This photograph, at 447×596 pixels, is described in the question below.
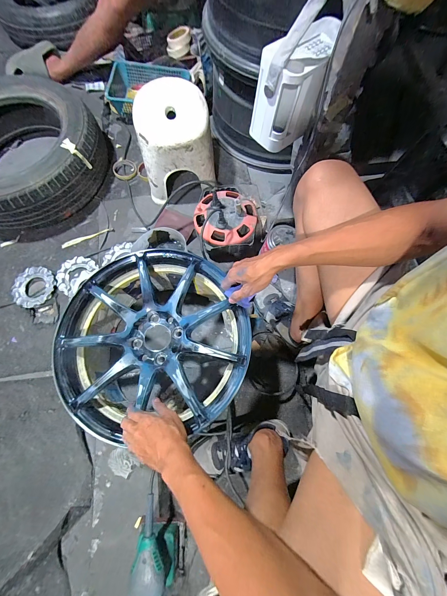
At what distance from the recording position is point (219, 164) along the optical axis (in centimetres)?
90.8

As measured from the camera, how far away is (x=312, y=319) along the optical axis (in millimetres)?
599

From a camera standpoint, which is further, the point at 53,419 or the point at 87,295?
the point at 53,419

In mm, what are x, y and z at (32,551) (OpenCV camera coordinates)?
(-463, 612, 570)

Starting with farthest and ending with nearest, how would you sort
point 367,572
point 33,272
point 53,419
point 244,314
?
point 33,272
point 53,419
point 244,314
point 367,572

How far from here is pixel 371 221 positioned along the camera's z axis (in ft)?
1.199

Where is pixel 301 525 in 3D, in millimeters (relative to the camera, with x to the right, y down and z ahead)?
(100, 290, 301)

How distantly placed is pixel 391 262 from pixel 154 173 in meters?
0.688

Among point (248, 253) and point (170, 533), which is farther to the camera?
point (248, 253)

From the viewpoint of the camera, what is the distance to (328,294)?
1.586ft

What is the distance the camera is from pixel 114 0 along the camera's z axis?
73.3cm

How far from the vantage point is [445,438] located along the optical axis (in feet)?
0.656

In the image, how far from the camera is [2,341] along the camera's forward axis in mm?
713

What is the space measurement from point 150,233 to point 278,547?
733 millimetres

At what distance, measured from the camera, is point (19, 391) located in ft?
2.198

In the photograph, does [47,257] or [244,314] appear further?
[47,257]

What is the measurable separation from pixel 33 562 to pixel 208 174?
3.684ft

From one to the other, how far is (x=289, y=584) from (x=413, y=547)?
0.185 metres

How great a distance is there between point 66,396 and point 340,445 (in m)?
0.528

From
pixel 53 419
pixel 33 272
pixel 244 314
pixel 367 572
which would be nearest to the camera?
pixel 367 572

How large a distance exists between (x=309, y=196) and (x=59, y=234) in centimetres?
83.1

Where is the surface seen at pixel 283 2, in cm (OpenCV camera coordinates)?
(13.5, -66.0, 52.7)

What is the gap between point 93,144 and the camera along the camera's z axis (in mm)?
773
